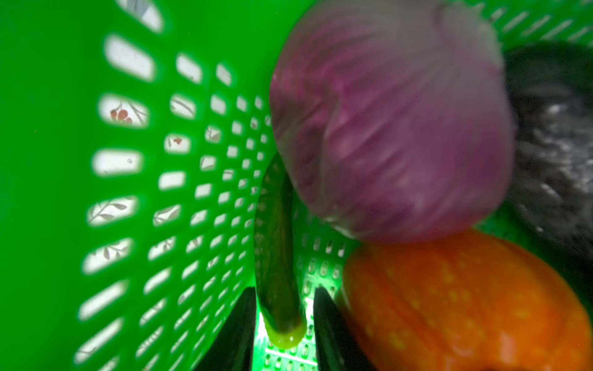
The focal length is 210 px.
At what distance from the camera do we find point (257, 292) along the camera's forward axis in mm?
91

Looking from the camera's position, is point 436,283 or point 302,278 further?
point 302,278

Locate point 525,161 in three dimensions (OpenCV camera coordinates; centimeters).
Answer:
(8.4, -0.6, 7.3)

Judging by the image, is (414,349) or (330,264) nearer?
(414,349)

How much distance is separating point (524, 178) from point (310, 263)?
9.5 cm

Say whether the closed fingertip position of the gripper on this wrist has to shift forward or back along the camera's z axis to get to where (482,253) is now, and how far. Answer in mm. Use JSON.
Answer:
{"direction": "back", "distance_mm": 32}

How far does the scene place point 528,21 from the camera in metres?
0.072

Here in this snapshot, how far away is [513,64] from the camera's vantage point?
0.070 meters

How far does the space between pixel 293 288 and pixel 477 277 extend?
2.45 inches

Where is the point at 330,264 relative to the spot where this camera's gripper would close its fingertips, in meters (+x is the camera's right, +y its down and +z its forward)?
(0.026, -0.007, 0.021)

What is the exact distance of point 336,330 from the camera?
0.220 feet

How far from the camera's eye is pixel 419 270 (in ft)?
0.207

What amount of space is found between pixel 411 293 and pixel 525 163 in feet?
0.202

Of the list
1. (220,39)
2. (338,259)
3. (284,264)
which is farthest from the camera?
(338,259)

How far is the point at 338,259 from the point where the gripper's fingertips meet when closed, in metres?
0.037

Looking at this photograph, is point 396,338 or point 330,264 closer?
point 396,338

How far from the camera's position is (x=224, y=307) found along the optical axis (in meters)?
0.110

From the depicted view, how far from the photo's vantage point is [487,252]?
63mm

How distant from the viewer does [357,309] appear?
69 millimetres

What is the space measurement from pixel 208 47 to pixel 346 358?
0.278 feet

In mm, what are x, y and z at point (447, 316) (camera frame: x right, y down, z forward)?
(44, 34, 56)

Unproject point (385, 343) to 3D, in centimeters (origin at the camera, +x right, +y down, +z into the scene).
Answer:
(2.9, 4.4, 6.0)

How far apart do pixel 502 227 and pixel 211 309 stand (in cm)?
15.0

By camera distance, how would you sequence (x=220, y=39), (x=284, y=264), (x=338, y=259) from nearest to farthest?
(x=220, y=39)
(x=284, y=264)
(x=338, y=259)

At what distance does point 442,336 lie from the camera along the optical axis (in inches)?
2.19

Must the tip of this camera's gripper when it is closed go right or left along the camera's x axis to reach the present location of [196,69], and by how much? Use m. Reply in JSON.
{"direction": "left", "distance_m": 0.021}
